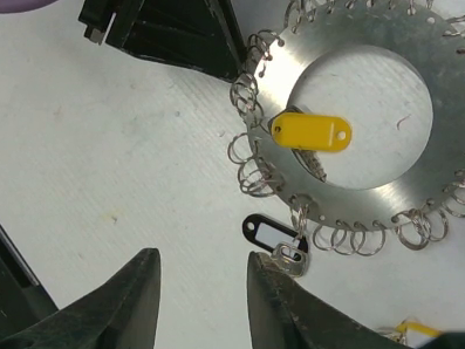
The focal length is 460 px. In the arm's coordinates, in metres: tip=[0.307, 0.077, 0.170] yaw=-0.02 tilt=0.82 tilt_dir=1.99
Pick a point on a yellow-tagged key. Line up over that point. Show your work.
Yellow-tagged key: at (296, 130)
Where the gripper would land: (312, 199)
Gap right in the image ≈ -0.010 m
Gap up in the image ≈ 0.045 m
Image right, in the arm's axes = (cos(yaw), sin(yaw)) = (cos(-0.02), sin(-0.02)) = (1.000, -0.020)
Image up, in the arm's axes = (-sin(yaw), cos(yaw)) = (0.020, 1.000)
Move = gap right * image right + gap up * image up = -0.010 * (1.000, -0.020) + 0.045 * (0.020, 1.000) = (-0.009, 0.045) m
Goal = tip + move = (0.307, 0.077) + (-0.009, 0.045) = (0.298, 0.122) m
Distance to move = sqrt((-0.009)^2 + 0.045^2) = 0.046 m
Already lined up (within 0.02 m)? 0.046 >= 0.02, so no
